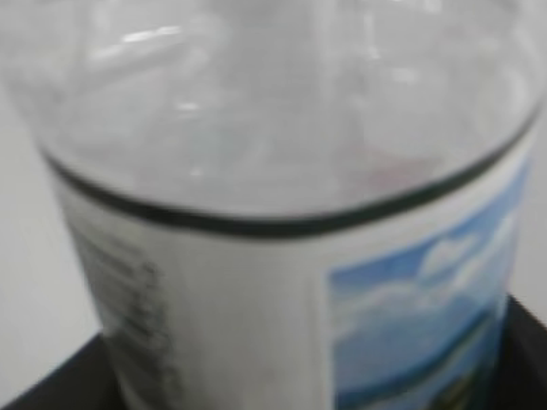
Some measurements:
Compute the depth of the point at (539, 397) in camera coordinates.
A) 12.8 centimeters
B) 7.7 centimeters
B
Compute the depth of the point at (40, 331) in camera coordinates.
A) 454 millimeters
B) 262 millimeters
B
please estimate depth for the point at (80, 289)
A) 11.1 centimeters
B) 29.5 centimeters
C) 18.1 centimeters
B
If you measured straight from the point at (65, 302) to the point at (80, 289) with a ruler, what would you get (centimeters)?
1.3 centimeters
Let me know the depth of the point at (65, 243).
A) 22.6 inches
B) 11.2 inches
B
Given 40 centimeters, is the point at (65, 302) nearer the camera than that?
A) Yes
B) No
A
